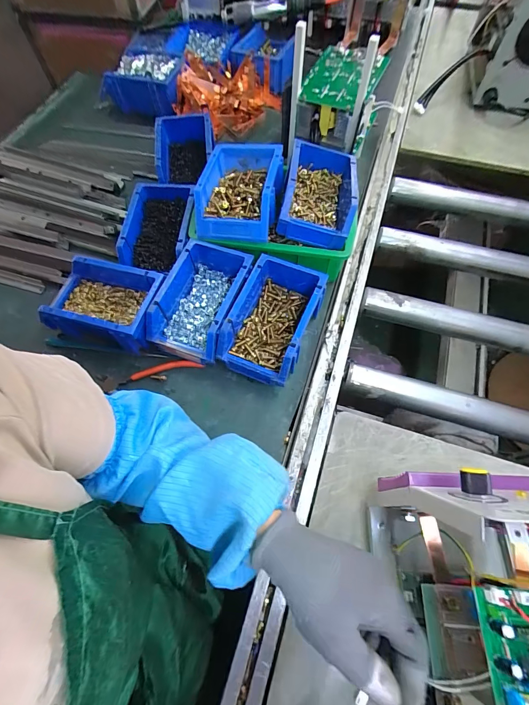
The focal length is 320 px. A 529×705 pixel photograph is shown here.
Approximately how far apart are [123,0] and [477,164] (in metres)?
1.877

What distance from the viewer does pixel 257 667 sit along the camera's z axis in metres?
0.339

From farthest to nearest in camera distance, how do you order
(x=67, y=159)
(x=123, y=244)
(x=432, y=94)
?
(x=432, y=94) → (x=67, y=159) → (x=123, y=244)

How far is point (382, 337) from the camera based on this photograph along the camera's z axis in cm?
139.1

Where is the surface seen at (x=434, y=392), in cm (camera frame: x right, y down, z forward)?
(25.2, 6.0, 47.7)

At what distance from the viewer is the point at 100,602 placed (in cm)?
21.1

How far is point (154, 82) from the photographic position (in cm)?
65.5

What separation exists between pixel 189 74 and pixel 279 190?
35.8 cm

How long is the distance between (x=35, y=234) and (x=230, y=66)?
1.850 ft

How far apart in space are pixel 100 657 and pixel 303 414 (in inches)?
12.22

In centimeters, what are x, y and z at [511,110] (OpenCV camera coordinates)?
(54.5, -53.4, 71.0)

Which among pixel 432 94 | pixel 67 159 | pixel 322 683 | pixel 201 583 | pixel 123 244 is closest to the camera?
pixel 322 683

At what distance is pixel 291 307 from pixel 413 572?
350 millimetres

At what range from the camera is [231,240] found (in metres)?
0.462

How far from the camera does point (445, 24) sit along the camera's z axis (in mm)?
865

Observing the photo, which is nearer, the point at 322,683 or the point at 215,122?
the point at 322,683

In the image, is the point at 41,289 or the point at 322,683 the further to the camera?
the point at 41,289

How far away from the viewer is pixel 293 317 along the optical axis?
472 millimetres

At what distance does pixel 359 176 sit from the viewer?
616 millimetres

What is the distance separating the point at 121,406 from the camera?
0.312 m

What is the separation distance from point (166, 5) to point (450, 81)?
787 mm

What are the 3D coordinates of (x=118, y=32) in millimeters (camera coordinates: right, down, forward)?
(-686, -1498, 1509)

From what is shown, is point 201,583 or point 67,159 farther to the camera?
point 67,159
